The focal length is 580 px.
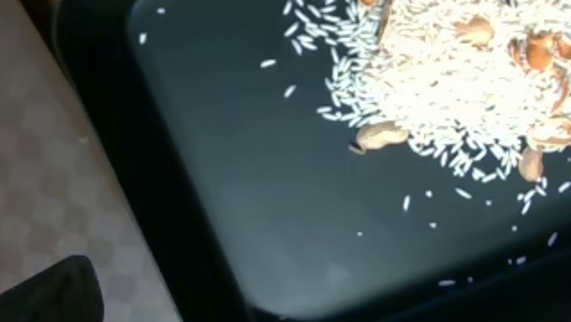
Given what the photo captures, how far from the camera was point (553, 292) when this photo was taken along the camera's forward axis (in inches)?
9.07

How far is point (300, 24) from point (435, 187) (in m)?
0.088

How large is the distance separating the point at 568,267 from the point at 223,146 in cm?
15.2

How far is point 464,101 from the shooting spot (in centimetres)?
22.9

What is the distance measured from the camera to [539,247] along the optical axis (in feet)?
0.793

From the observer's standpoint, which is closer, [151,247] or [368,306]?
[151,247]

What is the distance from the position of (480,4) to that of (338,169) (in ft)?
0.290

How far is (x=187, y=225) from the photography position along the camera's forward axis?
0.247 metres

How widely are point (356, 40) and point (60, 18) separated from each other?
108 millimetres

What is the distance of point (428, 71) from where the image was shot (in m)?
0.228

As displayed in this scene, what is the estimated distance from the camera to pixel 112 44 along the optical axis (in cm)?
23.4

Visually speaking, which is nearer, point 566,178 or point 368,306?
point 566,178

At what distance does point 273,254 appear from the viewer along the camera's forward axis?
25.6 cm

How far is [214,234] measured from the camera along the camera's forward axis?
25.6 cm

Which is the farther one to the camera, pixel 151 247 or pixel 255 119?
pixel 255 119

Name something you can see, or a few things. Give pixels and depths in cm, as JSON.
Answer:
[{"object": "black tray", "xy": [236, 258], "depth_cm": 25.8}, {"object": "rice", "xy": [541, 6], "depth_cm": 21.6}]

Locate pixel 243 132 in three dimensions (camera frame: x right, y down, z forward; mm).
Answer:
(-17, -12, 245)

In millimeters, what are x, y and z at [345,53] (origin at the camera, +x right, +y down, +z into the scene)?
(25, -44, 232)
